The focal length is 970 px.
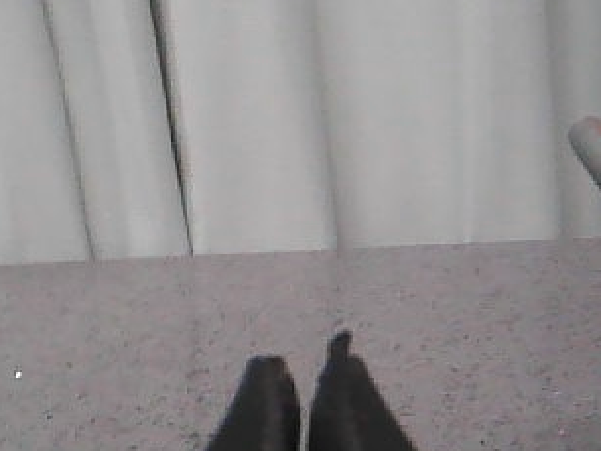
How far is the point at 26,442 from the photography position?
18.70 inches

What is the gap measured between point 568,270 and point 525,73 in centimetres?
13.4

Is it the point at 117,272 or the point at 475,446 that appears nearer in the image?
the point at 475,446

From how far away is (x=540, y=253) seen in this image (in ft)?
2.170

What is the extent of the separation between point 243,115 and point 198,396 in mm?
228

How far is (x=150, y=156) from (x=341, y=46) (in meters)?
0.157

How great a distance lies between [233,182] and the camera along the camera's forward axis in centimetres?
68.2

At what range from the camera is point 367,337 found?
0.557 m

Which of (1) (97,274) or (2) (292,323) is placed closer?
(2) (292,323)

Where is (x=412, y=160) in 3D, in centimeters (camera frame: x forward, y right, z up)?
(70.0, 8.1, 4.7)

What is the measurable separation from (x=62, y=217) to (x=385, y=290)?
0.240m

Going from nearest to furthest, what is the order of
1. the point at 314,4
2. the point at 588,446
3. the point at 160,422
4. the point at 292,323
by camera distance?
the point at 588,446 < the point at 160,422 < the point at 292,323 < the point at 314,4

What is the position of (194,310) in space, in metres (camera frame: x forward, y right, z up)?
(0.610, -0.066, -0.052)

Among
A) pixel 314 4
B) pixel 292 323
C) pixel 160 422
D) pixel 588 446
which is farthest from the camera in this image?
pixel 314 4

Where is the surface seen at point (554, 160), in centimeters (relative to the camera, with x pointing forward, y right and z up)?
(67.9, 17.8, 4.6)

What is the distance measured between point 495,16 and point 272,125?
6.57 inches

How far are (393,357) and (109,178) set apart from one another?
0.873 ft

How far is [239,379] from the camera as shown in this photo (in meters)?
0.522

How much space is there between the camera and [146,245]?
2.294ft

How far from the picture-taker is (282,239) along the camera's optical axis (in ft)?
2.293

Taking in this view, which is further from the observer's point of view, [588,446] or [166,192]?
[166,192]

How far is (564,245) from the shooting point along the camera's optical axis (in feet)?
2.213

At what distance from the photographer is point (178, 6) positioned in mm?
637
